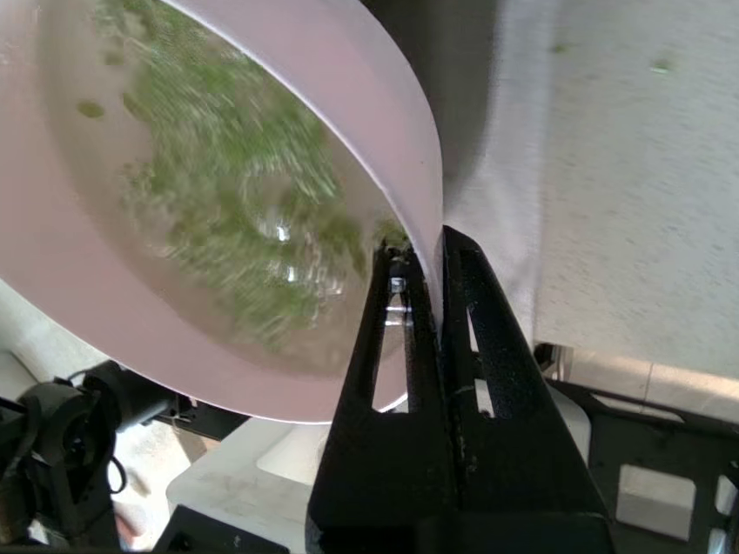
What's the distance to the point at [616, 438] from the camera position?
about 0.465 meters
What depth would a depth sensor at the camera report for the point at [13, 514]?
about 0.542 meters
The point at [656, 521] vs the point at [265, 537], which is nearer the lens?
the point at [265, 537]
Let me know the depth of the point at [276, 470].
about 0.397 meters
